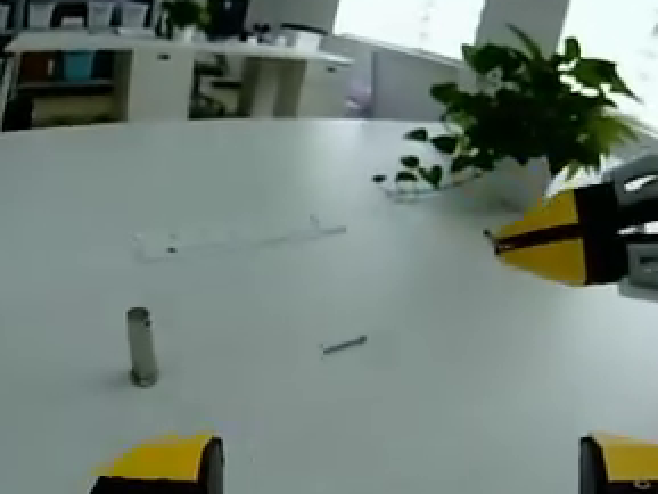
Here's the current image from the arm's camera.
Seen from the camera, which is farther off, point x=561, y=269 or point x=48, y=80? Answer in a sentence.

It's point x=48, y=80.

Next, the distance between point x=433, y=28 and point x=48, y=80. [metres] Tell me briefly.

Best guess: 3.60 metres.

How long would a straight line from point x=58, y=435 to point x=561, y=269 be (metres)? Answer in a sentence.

I'd say 0.35 metres.

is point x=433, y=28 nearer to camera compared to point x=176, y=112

No

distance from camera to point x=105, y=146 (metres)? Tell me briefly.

0.85 metres, roughly.

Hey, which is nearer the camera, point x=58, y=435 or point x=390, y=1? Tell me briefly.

Point x=58, y=435, by the look of it.

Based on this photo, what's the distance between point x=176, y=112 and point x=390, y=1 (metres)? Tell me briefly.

About 1.98 metres.

